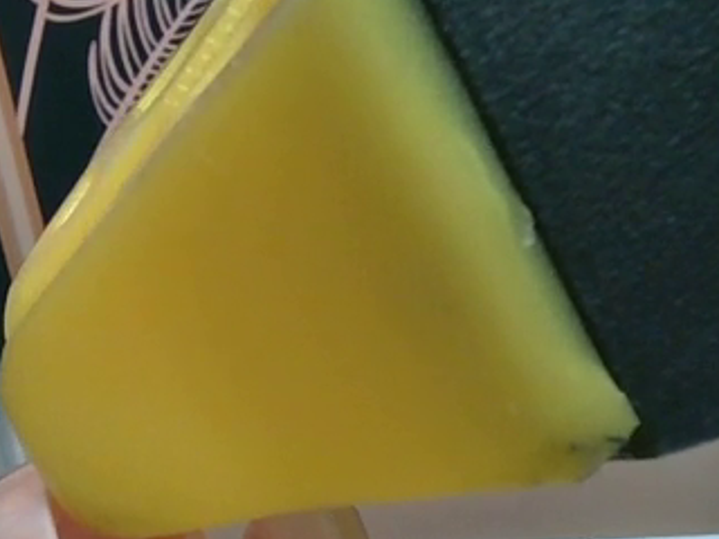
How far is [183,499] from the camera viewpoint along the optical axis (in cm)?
5.8

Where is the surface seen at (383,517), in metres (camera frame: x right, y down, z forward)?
(0.020, 0.209, 0.733)

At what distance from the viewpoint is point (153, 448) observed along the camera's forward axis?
57 mm

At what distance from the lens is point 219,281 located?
52 millimetres

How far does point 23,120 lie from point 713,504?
24.79 inches

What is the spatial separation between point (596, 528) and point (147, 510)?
70.9 centimetres

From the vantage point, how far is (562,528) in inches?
28.05

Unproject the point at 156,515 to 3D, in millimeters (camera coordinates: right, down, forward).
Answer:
(-14, 17, 59)

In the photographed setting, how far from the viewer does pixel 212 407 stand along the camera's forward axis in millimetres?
55

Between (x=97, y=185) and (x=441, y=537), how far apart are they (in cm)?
69.4

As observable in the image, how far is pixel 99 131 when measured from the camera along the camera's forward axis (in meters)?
0.72

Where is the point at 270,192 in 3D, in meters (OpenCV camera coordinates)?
(-0.005, -0.004, 0.049)

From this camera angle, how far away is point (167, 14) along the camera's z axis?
69.0 centimetres

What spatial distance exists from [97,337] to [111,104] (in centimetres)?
69.4

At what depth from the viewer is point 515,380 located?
0.165 ft

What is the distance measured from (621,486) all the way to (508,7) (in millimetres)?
709

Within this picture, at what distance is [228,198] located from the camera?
5.0 centimetres
